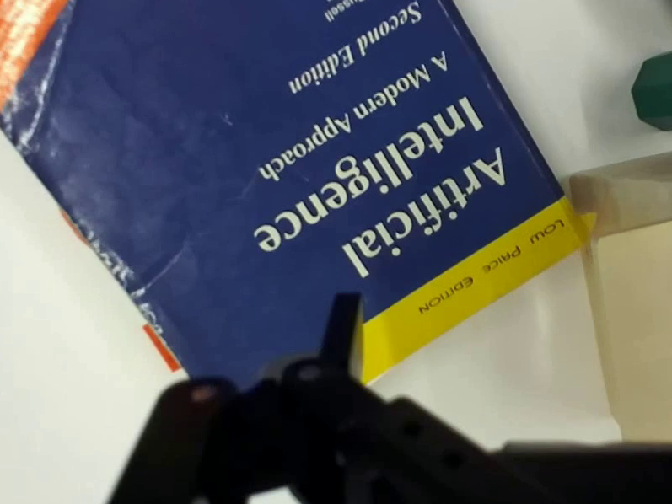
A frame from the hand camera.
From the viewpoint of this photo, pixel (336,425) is 10 cm away.
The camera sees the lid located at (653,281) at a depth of 19 cm.
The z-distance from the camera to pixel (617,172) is 27 cm.
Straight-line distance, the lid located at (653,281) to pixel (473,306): 10 cm.
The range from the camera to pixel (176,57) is 26 cm.
